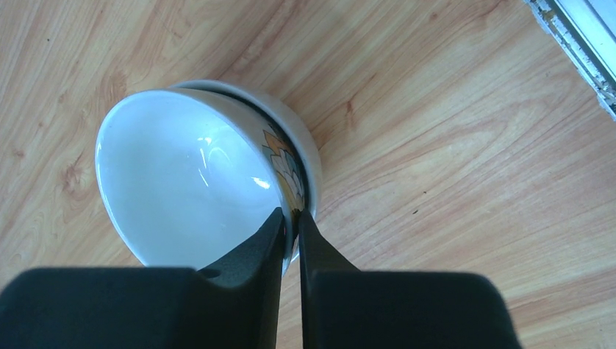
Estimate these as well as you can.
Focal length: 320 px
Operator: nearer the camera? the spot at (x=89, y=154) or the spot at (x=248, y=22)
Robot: Going with the spot at (x=248, y=22).
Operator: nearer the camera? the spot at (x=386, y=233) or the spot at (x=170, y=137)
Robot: Going with the spot at (x=170, y=137).
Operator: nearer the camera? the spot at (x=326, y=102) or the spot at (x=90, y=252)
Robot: Going with the spot at (x=326, y=102).
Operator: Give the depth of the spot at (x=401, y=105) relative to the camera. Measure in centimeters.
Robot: Depth: 19.0 centimetres.
